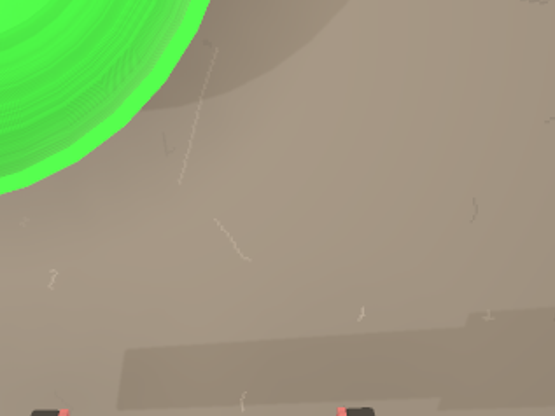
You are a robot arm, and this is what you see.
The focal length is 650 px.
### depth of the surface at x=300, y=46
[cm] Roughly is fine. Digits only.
15

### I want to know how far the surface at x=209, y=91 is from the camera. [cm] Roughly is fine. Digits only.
15

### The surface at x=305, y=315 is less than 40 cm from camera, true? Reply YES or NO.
YES

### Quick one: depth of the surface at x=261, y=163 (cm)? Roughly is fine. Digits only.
16

